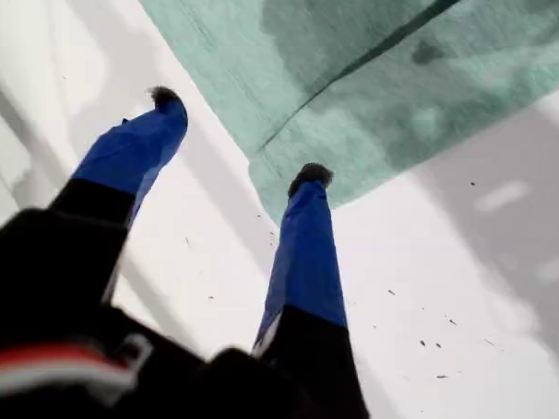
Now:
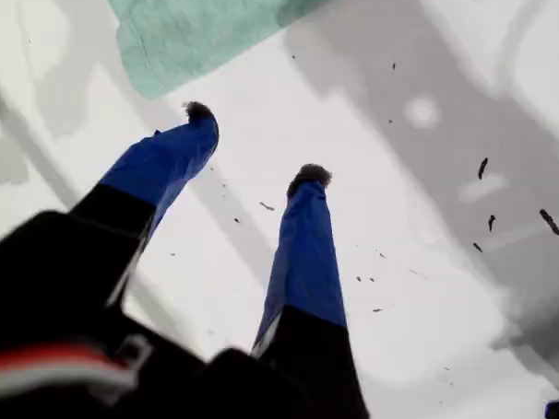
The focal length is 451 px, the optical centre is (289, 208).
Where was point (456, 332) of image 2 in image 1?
[528, 404]
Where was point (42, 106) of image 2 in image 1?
[78, 143]
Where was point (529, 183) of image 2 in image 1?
out of view
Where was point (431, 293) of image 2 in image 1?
[503, 364]
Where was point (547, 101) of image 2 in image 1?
out of view
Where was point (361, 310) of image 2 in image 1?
[422, 374]
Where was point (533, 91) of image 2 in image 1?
out of view
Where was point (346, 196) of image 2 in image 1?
[414, 260]
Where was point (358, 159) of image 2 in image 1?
[431, 225]
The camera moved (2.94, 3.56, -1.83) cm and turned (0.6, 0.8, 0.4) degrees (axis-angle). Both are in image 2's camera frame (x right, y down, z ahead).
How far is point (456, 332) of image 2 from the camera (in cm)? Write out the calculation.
Match in image 1: (528, 404)
Lens distortion: small
With the camera's turn undone = (528, 404) rotated by (-0.6, -0.8, -0.4) degrees = (522, 407)
Parallax in y = 407 - 332 = 75 px
Pixels from centre = 407 - 208 = 199 px
Depth = (focal length * move down - pixels from centre * move ahead) / parallax = (451 * 3.56 - 199 * (-1.83)) / 75 = (1605.56 - (-364.17)) / 75 = 1969.73 / 75 = 26.3 cm
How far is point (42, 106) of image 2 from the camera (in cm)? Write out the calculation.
Match in image 1: (78, 143)
Lens distortion: small
With the camera's turn undone = (78, 143) rotated by (-0.6, -0.8, -0.4) degrees = (70, 149)
Parallax in y = 149 - 106 = 43 px
Pixels from centre = 149 - 208 = -59 px
Depth = (focal length * move down - pixels from centre * move ahead) / parallax = (451 * 3.56 - (-59) * (-1.83)) / 43 = (1605.56 - 107.97) / 43 = 1497.59 / 43 = 34.8 cm
